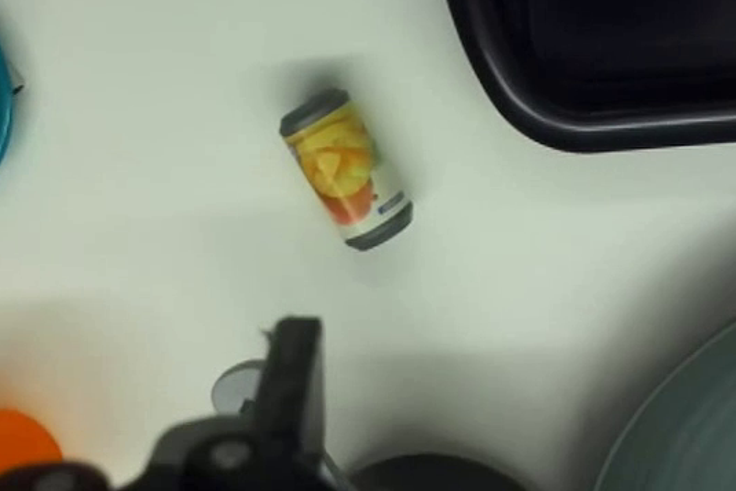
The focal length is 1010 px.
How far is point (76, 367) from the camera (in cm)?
41.2
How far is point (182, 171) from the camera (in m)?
0.378
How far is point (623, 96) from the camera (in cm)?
33.2
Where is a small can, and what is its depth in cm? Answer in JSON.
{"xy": [358, 189], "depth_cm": 34.2}
